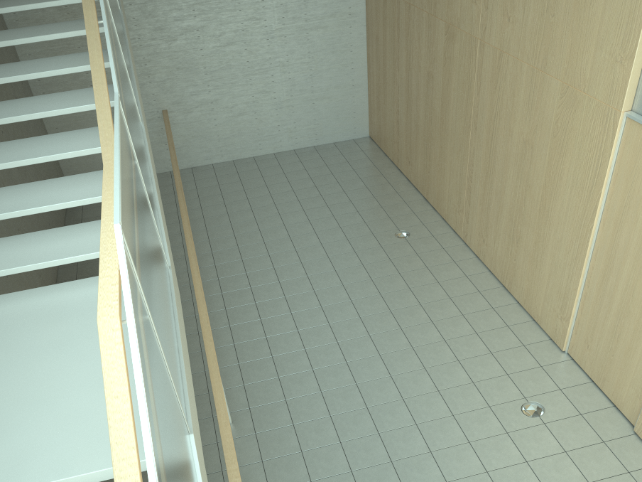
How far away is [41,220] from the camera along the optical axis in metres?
7.47

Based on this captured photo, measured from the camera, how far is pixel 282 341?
19.3 feet

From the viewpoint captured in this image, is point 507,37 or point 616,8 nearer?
point 616,8

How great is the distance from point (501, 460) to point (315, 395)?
1672 millimetres

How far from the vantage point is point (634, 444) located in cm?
435

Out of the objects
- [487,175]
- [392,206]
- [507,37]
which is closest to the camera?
[507,37]

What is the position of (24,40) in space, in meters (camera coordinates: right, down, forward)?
(-2.46, -1.59, 5.71)

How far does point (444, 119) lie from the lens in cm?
743

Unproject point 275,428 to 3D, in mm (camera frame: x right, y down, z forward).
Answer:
(-380, 1511, 4825)

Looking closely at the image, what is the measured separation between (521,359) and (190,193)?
5.55m

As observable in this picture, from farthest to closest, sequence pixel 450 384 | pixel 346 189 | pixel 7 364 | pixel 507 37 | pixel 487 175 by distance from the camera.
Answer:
pixel 346 189
pixel 487 175
pixel 507 37
pixel 450 384
pixel 7 364

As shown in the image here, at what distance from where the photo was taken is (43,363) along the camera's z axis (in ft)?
10.7

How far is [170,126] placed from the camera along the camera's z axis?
9.68 m

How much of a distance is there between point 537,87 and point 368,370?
8.81 ft

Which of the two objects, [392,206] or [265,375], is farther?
[392,206]

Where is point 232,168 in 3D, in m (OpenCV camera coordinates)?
(-1.33, -1.03, 9.81)

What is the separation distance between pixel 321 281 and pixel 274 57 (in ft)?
13.6

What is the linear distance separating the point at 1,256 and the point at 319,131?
265 inches

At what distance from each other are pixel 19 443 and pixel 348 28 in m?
8.19

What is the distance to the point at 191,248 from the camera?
585cm

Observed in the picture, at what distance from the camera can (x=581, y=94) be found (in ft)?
15.9

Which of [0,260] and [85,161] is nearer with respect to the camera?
[0,260]

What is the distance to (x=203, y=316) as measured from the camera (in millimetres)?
4845
